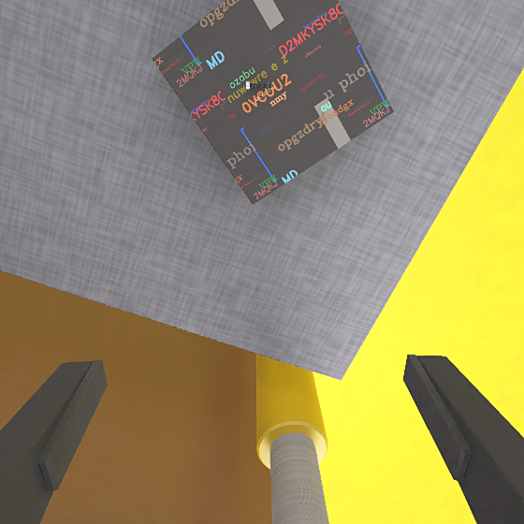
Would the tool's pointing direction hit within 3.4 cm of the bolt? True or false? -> false
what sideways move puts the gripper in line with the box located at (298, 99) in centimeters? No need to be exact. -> 4 right
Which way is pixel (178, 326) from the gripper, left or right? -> left
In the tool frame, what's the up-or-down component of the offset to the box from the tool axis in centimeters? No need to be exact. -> 5 up
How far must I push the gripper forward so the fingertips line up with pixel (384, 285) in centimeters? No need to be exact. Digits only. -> 31
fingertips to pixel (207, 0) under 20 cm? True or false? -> false
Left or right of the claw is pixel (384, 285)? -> right
